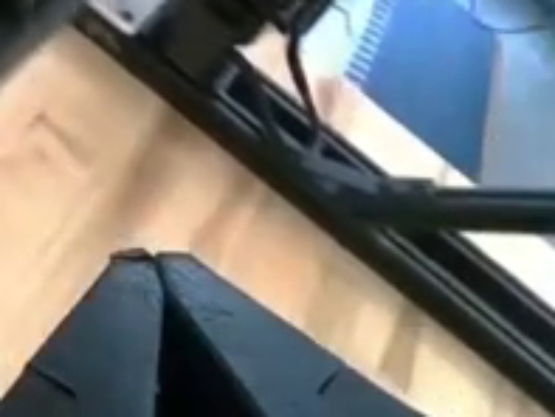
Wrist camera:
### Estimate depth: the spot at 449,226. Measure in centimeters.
About 58.5 centimeters from the camera.

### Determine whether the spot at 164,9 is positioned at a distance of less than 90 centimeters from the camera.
yes

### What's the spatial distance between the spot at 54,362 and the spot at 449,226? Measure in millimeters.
Roughly 524 millimeters in a straight line.

